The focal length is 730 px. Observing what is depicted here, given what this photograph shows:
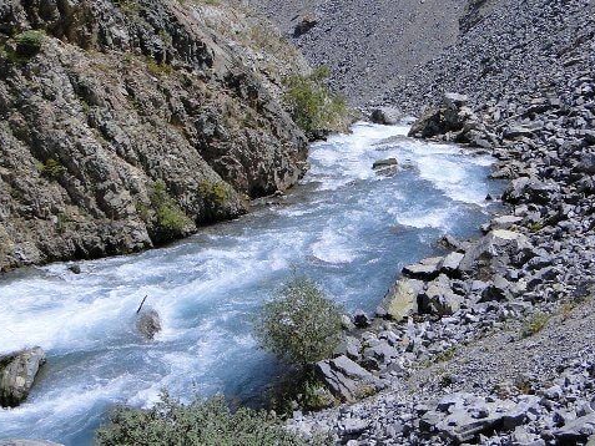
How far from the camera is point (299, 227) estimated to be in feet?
94.2

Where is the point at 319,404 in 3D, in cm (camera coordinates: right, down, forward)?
(51, 413, 1671)

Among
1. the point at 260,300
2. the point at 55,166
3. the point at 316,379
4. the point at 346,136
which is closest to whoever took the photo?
the point at 316,379

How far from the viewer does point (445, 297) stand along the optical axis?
2104cm

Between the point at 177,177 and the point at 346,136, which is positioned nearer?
the point at 177,177

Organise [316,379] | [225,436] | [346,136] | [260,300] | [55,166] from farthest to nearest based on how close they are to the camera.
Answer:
1. [346,136]
2. [55,166]
3. [260,300]
4. [316,379]
5. [225,436]

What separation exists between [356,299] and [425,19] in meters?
49.0

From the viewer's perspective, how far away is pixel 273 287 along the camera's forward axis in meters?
23.1

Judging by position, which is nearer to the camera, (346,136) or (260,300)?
(260,300)

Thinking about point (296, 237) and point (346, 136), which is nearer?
point (296, 237)

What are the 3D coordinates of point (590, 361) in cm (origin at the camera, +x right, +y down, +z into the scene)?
(511, 243, 1305)

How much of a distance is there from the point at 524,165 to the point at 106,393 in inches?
927

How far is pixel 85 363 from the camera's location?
61.6 feet

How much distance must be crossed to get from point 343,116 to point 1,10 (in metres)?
24.2

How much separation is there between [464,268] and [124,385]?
11.1 m

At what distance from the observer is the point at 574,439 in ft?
34.0

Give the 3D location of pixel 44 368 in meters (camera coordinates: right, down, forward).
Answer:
(-6.46, 3.71, 18.45)

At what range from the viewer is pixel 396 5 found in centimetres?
6829

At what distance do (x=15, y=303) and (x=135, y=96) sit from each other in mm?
11370

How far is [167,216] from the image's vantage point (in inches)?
1082

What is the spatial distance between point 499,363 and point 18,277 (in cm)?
1576

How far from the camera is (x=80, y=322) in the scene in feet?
68.2

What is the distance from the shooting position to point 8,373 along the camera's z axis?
17.4 metres
